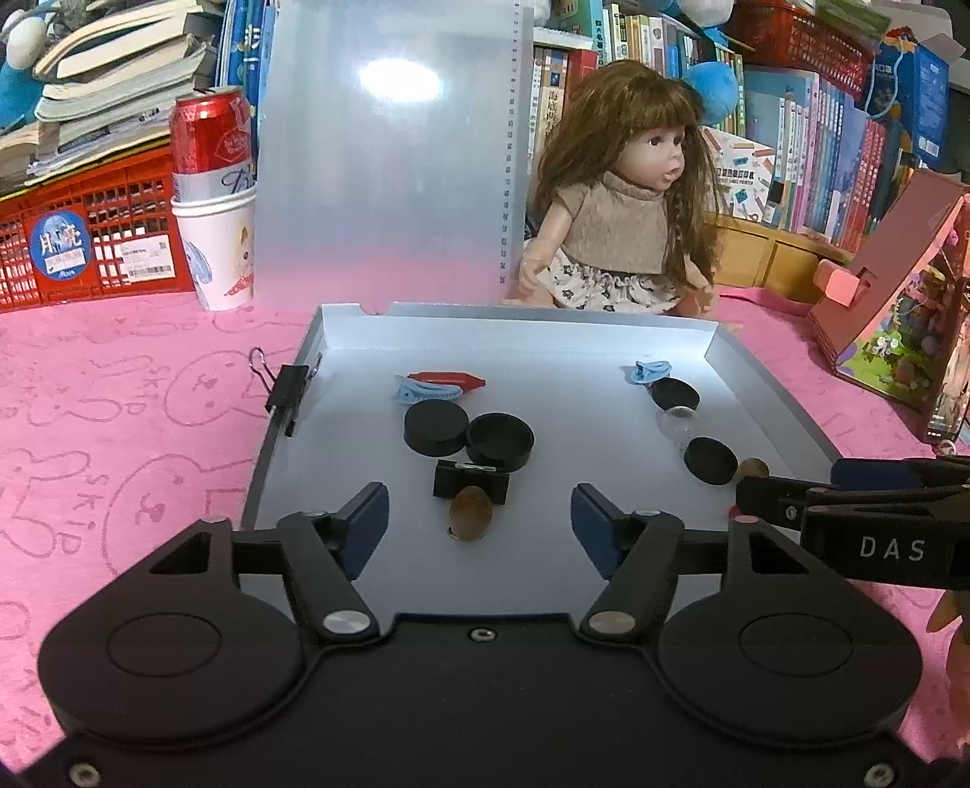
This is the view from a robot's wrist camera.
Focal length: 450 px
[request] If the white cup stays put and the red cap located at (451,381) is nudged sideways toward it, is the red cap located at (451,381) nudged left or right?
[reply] Left.
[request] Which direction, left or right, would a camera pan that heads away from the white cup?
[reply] Right.
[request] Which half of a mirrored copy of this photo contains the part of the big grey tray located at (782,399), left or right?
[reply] Left.
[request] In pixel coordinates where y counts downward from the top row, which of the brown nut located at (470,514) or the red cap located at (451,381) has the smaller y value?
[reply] The red cap.
